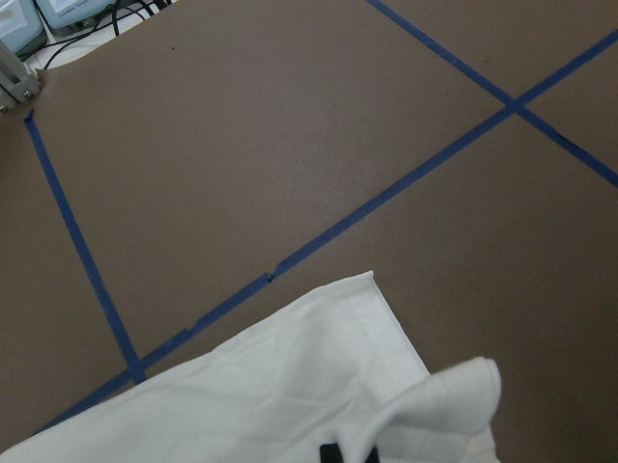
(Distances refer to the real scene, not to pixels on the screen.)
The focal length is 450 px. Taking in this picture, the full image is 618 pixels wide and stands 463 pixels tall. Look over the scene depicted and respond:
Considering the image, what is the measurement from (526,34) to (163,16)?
42.5cm

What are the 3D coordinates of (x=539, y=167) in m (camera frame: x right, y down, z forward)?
(0.188, -0.052, 0.367)

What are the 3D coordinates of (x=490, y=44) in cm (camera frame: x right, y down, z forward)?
(17.8, -18.3, 44.0)

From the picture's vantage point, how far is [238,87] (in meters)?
0.477

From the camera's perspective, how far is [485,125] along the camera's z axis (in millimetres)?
396

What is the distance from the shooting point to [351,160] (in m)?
0.405

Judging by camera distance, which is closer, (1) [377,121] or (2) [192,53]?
(1) [377,121]

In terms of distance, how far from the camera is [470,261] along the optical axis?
34.0cm

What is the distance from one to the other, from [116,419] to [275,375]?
0.123 m

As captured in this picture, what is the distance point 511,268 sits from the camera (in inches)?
13.07

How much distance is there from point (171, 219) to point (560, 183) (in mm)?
333

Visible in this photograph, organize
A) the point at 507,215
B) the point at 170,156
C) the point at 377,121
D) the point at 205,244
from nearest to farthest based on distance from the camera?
the point at 507,215
the point at 205,244
the point at 377,121
the point at 170,156

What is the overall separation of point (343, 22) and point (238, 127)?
0.174 m

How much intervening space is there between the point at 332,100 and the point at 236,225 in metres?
0.160

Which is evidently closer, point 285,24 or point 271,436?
point 271,436

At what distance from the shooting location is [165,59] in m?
0.524

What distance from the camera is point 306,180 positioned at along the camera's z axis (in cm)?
40.3

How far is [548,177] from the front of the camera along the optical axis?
361 millimetres

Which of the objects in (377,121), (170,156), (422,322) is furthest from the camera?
(170,156)

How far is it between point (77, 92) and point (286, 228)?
1.087 feet

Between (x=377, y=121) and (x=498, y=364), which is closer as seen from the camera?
(x=498, y=364)

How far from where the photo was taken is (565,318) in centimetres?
30.9

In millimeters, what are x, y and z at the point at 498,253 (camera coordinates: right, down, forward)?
(143, 18, 339)
